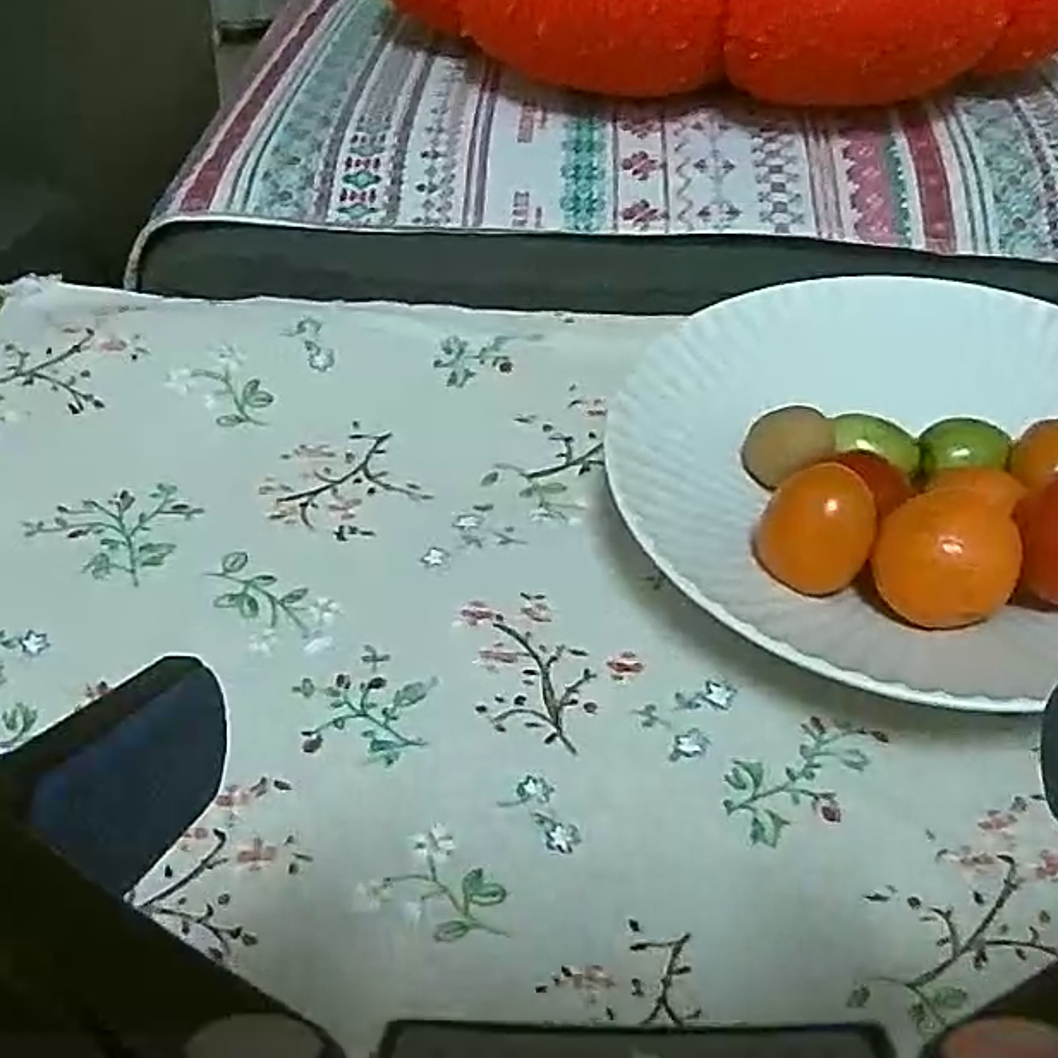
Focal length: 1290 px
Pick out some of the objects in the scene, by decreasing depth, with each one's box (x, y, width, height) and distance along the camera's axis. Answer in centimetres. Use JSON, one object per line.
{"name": "green fruit", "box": [919, 416, 93, 60], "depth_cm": 41.5}
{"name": "green fruit", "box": [740, 405, 96, 86], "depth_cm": 40.1}
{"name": "orange fruit", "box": [752, 460, 126, 136], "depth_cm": 35.4}
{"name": "orange fruit", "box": [871, 486, 151, 144], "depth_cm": 34.7}

